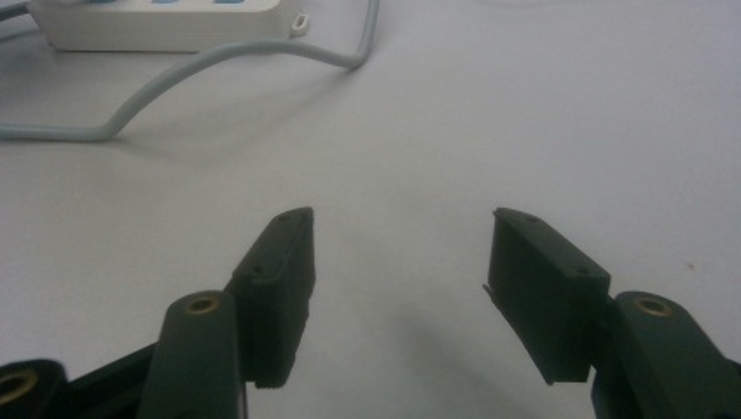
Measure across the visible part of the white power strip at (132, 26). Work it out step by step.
True span ≈ 17.3 cm
Edge pixels: (39, 26), (306, 26)
Span in the image = 306 − 39 = 267 px
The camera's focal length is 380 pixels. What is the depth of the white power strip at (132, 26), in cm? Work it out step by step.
Distance = focal length × true span / span in the image = 380 × 17.3 / 267 = 24.6 cm
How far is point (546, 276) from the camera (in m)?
0.076
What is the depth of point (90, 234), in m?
0.167
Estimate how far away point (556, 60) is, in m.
0.237
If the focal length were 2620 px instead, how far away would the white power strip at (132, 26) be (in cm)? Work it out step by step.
Distance = focal length × true span / span in the image = 2620 × 17.3 / 267 = 169.8 cm
